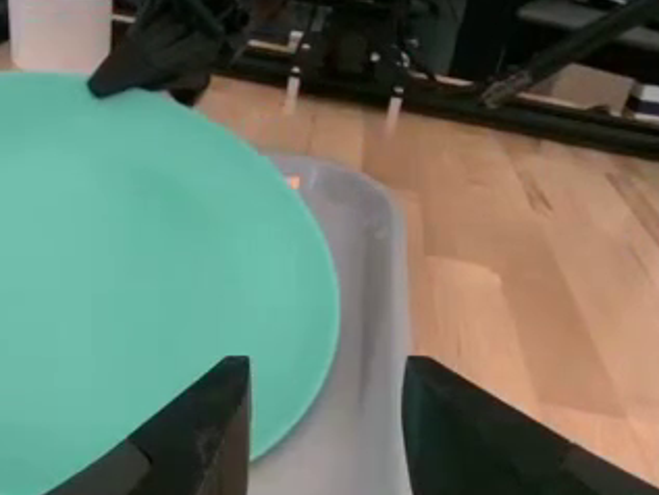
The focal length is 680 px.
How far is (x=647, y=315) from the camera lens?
48.2 cm

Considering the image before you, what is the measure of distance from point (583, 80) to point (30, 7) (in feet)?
3.134

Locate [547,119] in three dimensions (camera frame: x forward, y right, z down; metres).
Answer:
(0.800, 0.246, -0.145)

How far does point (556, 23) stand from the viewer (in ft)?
4.080

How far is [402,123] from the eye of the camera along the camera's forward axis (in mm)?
748

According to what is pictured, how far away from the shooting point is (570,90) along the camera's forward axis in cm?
122.5

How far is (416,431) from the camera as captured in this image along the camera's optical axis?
94mm

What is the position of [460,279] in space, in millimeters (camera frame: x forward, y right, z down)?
(467, 87, 22)

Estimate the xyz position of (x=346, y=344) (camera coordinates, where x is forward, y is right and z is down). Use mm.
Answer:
(367, 8, 53)

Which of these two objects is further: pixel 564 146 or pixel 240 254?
pixel 564 146

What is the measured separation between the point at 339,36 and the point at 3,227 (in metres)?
0.474

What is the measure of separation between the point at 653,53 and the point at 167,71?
1027mm

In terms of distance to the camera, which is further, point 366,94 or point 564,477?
point 366,94

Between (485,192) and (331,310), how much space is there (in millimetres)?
315

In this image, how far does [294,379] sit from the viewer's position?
1.026ft

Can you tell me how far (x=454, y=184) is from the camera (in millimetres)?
619

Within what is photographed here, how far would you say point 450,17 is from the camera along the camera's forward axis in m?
1.358

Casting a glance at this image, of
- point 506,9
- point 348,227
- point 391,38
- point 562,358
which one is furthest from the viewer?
point 506,9

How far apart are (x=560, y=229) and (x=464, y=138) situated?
20.3 centimetres

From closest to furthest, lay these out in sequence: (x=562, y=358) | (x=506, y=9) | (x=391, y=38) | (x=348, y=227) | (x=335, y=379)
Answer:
(x=335, y=379)
(x=562, y=358)
(x=348, y=227)
(x=391, y=38)
(x=506, y=9)

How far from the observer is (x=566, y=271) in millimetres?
514

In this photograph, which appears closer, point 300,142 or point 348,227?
point 348,227

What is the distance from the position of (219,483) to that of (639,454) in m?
0.323
